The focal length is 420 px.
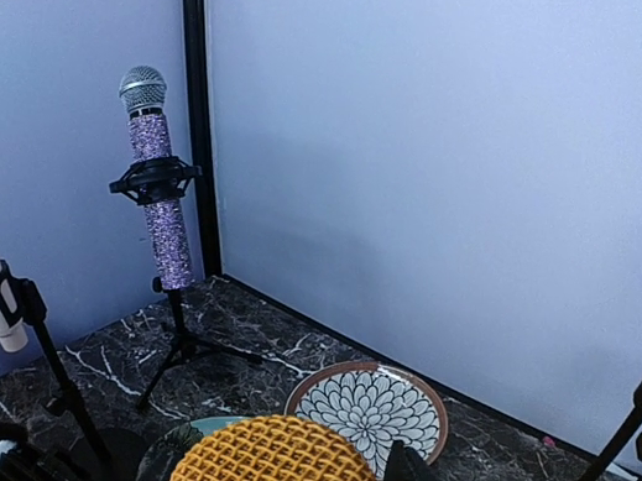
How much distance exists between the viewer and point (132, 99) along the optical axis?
38.2cm

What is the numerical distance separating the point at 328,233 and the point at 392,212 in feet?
0.426

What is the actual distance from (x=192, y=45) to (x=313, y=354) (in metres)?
0.593

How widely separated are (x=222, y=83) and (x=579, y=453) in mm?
834

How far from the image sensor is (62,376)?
35.1 centimetres

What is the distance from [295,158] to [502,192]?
334 mm

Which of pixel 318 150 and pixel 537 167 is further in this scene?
pixel 318 150

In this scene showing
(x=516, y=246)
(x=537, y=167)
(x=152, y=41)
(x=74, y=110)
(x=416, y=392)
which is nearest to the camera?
(x=537, y=167)

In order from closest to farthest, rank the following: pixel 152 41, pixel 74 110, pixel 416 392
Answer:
pixel 416 392
pixel 74 110
pixel 152 41

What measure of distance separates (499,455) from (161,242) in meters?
0.484

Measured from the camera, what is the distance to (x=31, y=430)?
451 mm

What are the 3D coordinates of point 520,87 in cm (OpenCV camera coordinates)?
(22.5, -17.1, 42.0)

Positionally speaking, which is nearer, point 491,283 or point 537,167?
point 537,167

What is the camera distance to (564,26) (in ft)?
1.191

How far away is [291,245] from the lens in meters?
0.740

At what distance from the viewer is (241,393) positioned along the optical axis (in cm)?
56.7

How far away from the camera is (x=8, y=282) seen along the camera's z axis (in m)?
0.266

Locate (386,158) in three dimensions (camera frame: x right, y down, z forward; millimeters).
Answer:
(90, -110, 566)

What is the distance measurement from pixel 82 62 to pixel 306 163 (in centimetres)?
41.1

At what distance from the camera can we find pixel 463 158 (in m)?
0.495

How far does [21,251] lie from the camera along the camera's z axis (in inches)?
22.79

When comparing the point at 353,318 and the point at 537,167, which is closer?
the point at 537,167

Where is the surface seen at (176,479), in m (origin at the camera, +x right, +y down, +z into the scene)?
(-0.025, 0.043, 0.065)
